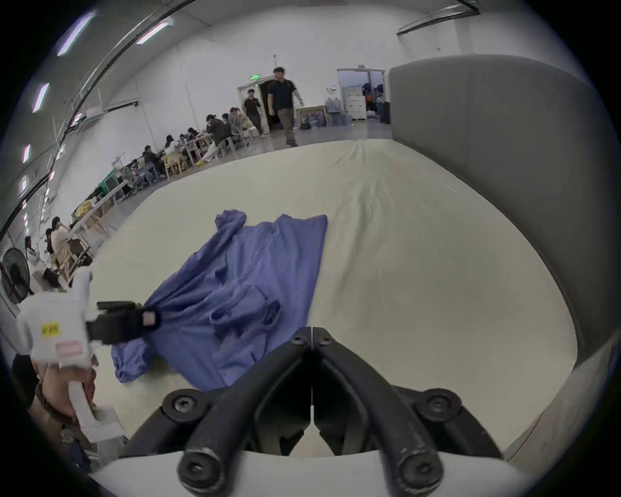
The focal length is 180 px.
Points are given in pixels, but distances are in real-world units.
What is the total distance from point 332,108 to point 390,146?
225.29 inches

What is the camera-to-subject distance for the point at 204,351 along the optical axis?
0.234 metres

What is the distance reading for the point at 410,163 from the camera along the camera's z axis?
66.6 cm

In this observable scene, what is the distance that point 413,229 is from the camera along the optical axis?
0.373 meters

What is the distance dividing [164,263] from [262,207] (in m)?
0.344

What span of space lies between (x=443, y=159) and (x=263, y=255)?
0.815m

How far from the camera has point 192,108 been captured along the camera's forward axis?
4.626 m

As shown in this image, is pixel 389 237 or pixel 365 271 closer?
pixel 365 271

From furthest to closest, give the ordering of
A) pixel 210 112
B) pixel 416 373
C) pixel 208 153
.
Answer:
pixel 210 112 > pixel 208 153 > pixel 416 373

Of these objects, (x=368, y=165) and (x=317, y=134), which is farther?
(x=317, y=134)

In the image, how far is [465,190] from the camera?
1.531 feet

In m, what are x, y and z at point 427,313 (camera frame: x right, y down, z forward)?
(0.180, 0.100, 0.236)

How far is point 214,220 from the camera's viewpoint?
0.542 m

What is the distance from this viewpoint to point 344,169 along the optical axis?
2.217ft

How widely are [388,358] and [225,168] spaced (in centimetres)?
126.4

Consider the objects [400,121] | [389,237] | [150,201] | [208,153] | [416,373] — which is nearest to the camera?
[416,373]

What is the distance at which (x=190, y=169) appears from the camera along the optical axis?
13.560 feet

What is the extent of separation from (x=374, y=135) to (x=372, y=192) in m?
4.360

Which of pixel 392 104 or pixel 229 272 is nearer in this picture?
pixel 229 272

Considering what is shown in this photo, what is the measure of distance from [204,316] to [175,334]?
76mm

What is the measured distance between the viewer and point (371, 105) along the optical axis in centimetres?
546.3

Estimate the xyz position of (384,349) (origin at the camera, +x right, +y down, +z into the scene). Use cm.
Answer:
(10.1, 13.8, 21.4)

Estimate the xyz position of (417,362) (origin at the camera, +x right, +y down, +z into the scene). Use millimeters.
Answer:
(143, 153, 189)
